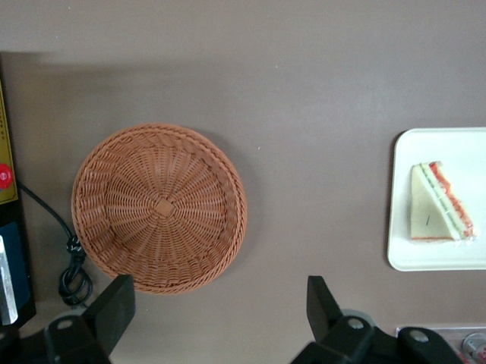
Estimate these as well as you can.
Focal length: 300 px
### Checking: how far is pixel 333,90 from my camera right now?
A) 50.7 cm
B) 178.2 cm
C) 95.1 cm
A

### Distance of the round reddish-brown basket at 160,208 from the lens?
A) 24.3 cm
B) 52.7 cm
B

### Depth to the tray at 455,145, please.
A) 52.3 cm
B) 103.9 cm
A

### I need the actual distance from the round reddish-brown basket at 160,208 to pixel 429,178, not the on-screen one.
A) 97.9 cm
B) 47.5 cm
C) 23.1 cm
B

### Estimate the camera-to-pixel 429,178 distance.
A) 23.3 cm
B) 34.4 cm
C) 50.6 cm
C

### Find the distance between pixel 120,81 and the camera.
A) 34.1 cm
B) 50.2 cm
B

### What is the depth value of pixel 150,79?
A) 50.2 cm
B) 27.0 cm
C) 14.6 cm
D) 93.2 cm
A

